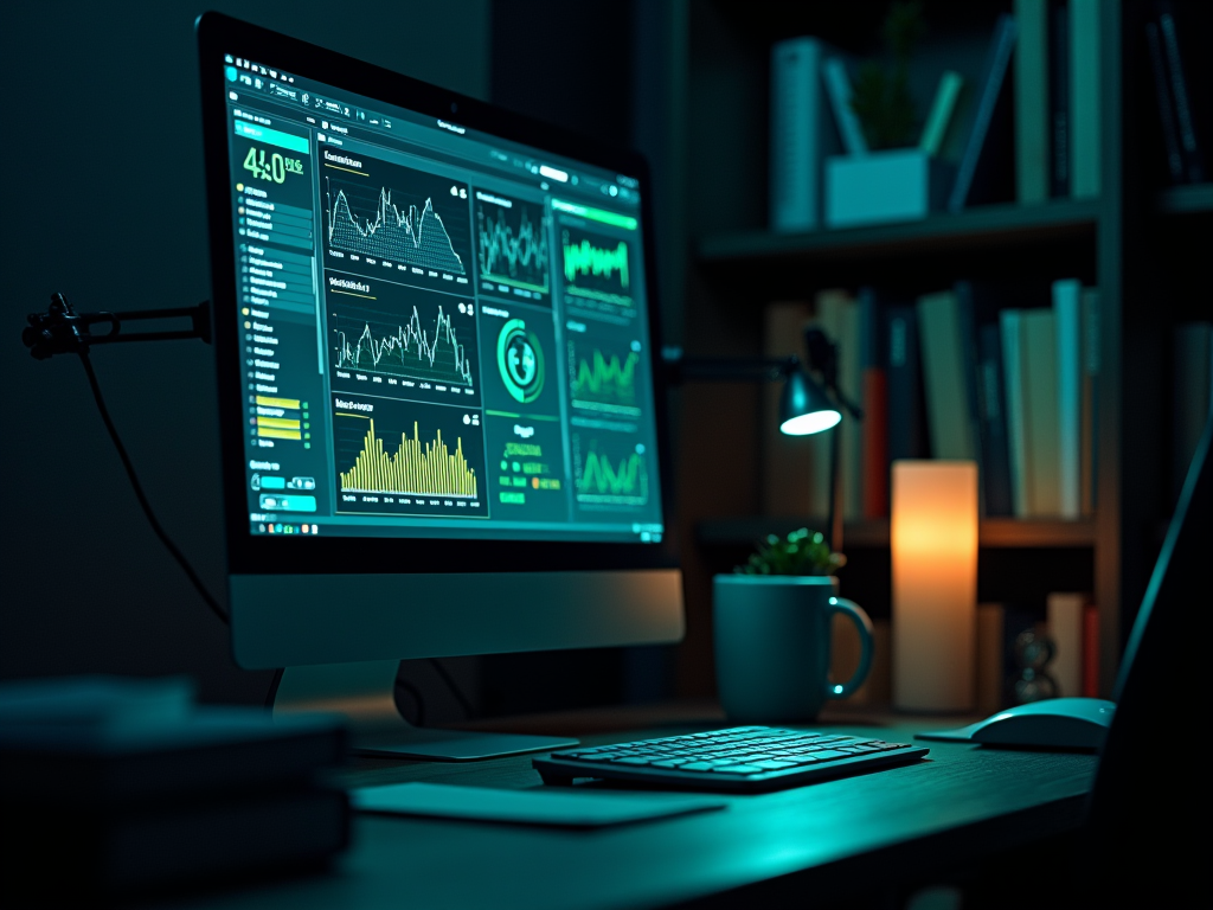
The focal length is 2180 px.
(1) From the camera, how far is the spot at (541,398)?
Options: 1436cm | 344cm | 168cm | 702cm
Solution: 168cm
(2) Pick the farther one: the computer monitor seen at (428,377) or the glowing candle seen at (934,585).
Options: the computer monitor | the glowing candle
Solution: the glowing candle
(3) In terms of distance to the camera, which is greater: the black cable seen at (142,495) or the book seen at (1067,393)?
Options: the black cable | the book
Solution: the book
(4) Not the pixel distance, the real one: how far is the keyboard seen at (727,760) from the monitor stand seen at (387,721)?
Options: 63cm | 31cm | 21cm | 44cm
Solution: 31cm
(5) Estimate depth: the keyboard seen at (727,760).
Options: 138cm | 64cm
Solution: 138cm
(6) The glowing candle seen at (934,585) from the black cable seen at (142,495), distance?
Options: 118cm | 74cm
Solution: 74cm
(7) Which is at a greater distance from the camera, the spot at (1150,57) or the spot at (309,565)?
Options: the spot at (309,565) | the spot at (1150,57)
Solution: the spot at (1150,57)
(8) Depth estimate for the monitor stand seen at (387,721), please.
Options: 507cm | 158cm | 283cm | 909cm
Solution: 158cm
